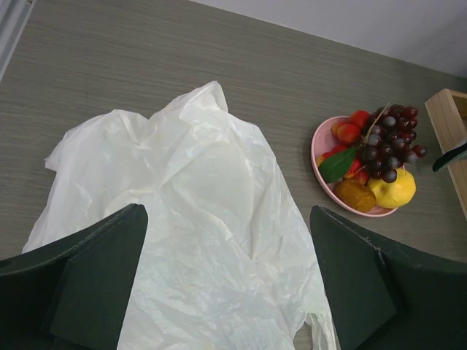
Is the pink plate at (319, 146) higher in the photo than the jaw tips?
Yes
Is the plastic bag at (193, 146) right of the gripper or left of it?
left
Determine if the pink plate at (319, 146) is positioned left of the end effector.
No
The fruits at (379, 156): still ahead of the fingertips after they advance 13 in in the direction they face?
No
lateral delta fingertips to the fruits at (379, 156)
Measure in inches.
right: 8.9
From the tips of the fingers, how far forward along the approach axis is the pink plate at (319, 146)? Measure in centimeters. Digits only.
29.0
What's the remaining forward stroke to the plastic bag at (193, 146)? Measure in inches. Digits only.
4.8
